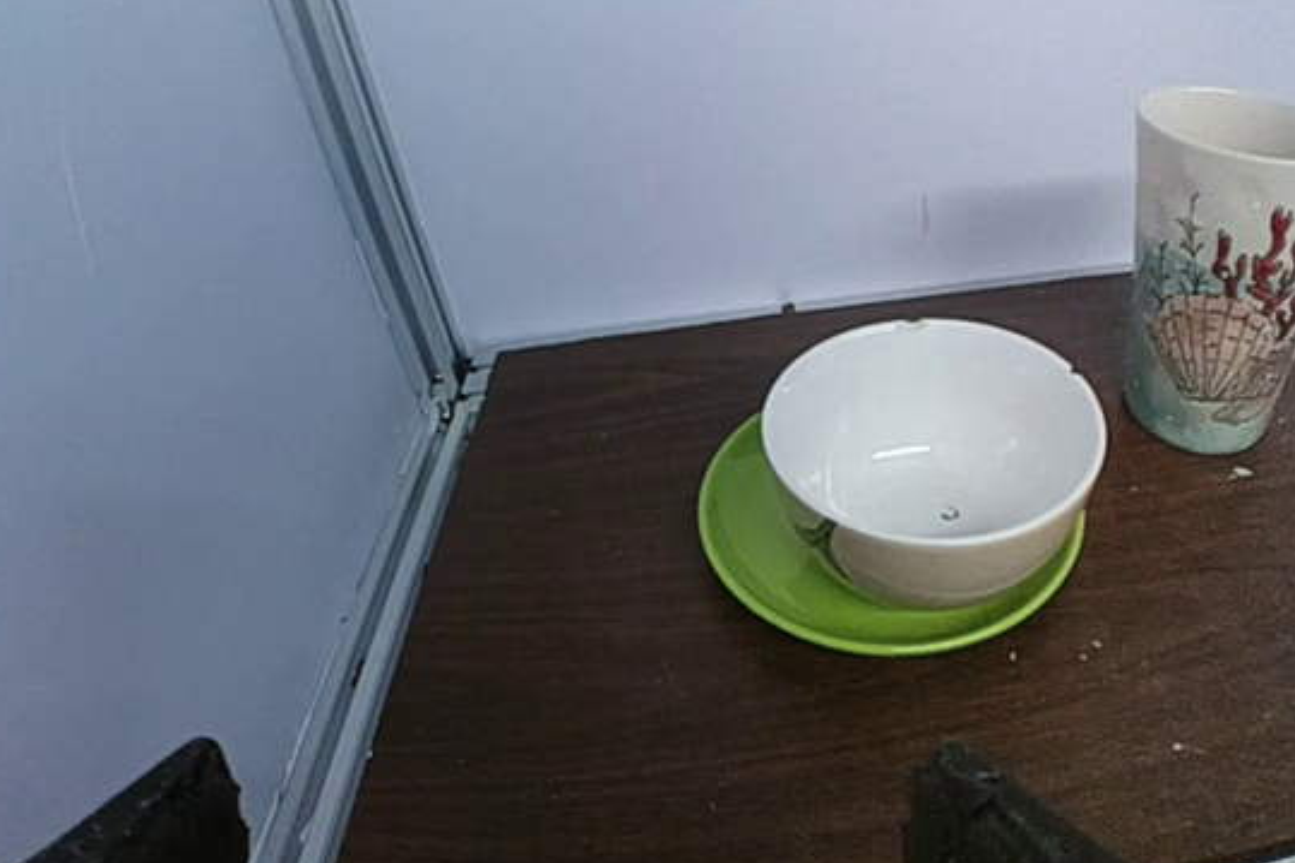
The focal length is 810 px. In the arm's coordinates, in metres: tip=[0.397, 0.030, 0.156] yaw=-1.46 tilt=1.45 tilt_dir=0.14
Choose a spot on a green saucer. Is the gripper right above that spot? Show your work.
Green saucer: at (782, 578)
Spot straight below the gripper: below the picture
Error right in the picture ≈ 0.047 m
Error up in the picture ≈ 0.150 m
Picture right, in the arm's axes = (cos(yaw), sin(yaw)) = (cos(-1.46), sin(-1.46)) = (0.111, -0.994)
Picture up, in the arm's axes = (-sin(yaw), cos(yaw)) = (0.994, 0.111)
Move = error right * picture right + error up * picture up = 0.047 * (0.111, -0.994) + 0.150 * (0.994, 0.111) = (0.154, -0.030) m
Goal = tip + move = (0.397, 0.030) + (0.154, -0.030) = (0.551, 0.000) m
Distance to move = sqrt(0.154^2 + (-0.030)^2) = 0.157 m
Lined up (within 0.02 m)? 0.157 >= 0.02, so no
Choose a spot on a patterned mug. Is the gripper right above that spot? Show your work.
Patterned mug: at (1221, 332)
Spot straight below the gripper: below the picture
Error right in the picture ≈ 0.241 m
Error up in the picture ≈ 0.168 m
Picture right, in the arm's axes = (cos(yaw), sin(yaw)) = (cos(-1.46), sin(-1.46)) = (0.111, -0.994)
Picture up, in the arm's axes = (-sin(yaw), cos(yaw)) = (0.994, 0.111)
Move = error right * picture right + error up * picture up = 0.241 * (0.111, -0.994) + 0.168 * (0.994, 0.111) = (0.194, -0.221) m
Goal = tip + move = (0.397, 0.030) + (0.194, -0.221) = (0.591, -0.191) m
Distance to move = sqrt(0.194^2 + (-0.221)^2) = 0.294 m
Lined up (within 0.02 m)? 0.294 >= 0.02, so no
